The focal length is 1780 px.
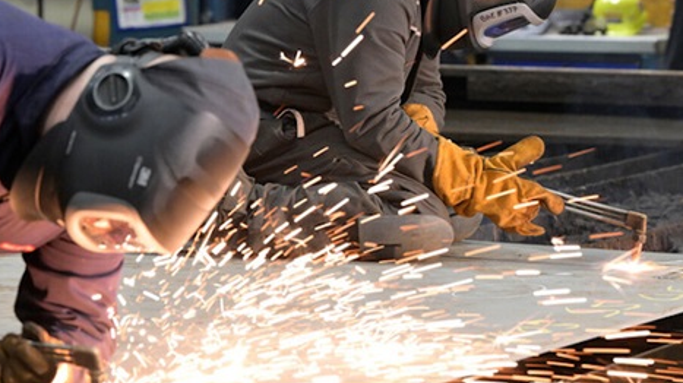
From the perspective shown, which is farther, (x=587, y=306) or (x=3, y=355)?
(x=587, y=306)

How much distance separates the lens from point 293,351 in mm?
3012

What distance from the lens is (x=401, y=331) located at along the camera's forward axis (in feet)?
10.4

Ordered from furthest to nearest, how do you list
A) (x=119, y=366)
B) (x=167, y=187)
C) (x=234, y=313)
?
(x=234, y=313), (x=119, y=366), (x=167, y=187)

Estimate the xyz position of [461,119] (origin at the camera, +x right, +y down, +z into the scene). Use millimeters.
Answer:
(437, -264, 6495)

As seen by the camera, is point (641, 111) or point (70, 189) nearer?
point (70, 189)

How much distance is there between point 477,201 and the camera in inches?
160

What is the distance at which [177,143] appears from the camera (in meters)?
2.32

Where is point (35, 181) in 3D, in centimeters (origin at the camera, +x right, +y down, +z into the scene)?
(-41, -1, 241)

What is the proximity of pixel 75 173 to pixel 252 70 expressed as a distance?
187cm

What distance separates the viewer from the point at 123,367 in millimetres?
2847

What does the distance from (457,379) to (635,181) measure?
9.59 ft

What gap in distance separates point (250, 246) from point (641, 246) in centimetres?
90

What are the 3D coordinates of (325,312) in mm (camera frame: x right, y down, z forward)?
(-30, 229, 3406)

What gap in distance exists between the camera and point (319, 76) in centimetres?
414

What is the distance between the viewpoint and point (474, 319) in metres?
3.31

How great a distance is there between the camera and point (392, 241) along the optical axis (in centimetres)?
405

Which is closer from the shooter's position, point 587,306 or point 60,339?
point 60,339

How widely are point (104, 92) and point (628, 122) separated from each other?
14.4 feet

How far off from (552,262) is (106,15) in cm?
691

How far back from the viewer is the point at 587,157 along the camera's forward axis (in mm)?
6308

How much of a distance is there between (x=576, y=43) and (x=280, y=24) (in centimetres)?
471

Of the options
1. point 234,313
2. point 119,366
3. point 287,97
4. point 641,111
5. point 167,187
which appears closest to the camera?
point 167,187
